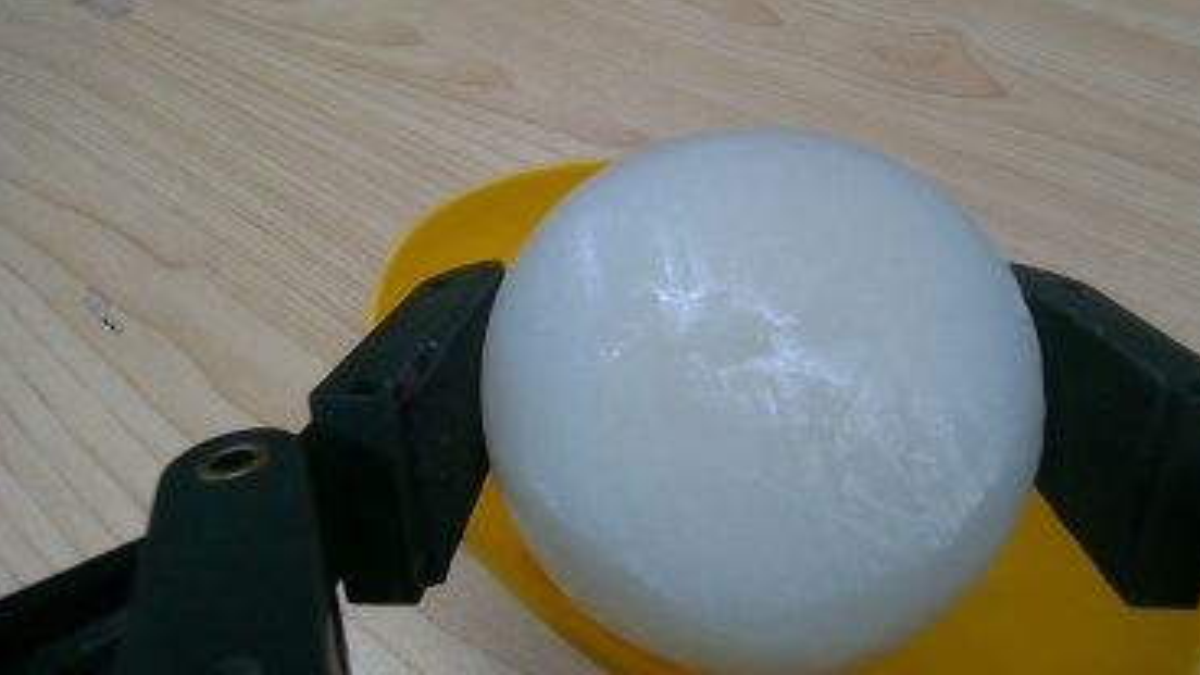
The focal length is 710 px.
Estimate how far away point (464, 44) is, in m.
0.219
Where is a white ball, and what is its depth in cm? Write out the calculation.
Location: (761, 376)
Opposite edges: (484, 401), (1041, 401)
Size in the image = 1041 − 484 = 557 px
Physical size ≈ 6.2 cm
Distance from the camera = focal length × physical size / size in the image = 710 × 6.2 / 557 = 7.9 cm
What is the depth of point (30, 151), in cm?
21.2
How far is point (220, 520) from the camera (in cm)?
5.6
